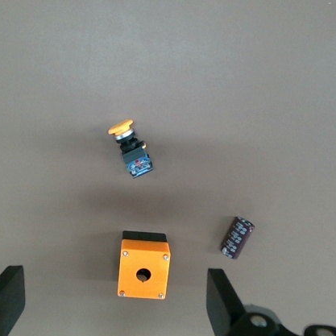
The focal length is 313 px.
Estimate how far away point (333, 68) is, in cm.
45.1
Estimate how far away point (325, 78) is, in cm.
45.4
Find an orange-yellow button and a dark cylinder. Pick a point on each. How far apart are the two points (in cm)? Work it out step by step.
Orange-yellow button: at (131, 151), depth: about 44.9 cm
Dark cylinder: at (236, 236), depth: about 48.6 cm
Offset across the image: about 21.0 cm
Depth offset = 48.6 - 44.9 = 3.7 cm
Total distance = sqrt(offset across the image^2 + depth offset^2) = sqrt(21.0^2 + 3.7^2) = 21.3 cm
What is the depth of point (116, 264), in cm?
52.0
